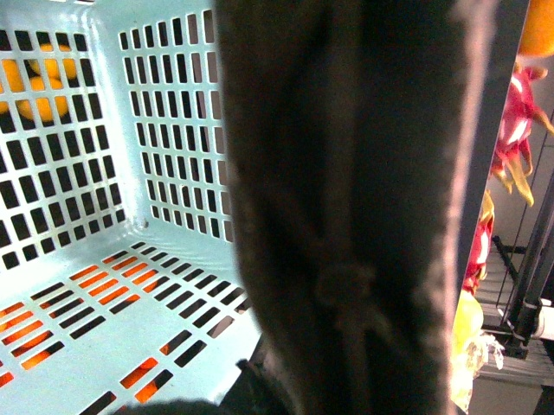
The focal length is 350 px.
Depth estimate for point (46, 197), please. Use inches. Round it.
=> 11 inches.
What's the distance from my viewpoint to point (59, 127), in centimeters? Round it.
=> 28 centimeters.
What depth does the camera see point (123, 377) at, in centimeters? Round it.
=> 22 centimeters.
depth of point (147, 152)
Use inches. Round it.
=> 13 inches.
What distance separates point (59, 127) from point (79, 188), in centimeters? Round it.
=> 5 centimeters.
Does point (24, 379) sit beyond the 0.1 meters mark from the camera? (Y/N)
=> Y.
